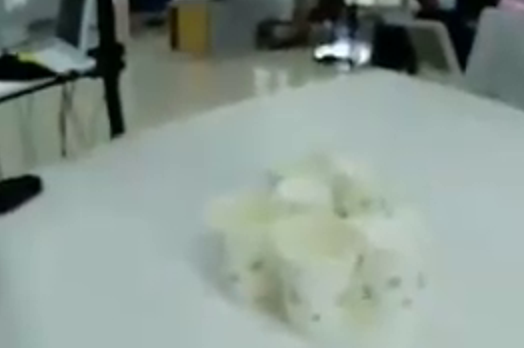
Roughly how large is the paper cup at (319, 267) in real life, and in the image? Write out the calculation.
True span ≈ 10.4 cm
Edges: (319, 215), (319, 337)
Span in pixels = 337 - 215 = 122 px
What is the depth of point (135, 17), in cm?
528.0
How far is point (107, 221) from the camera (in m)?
0.483
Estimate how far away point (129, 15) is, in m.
5.216
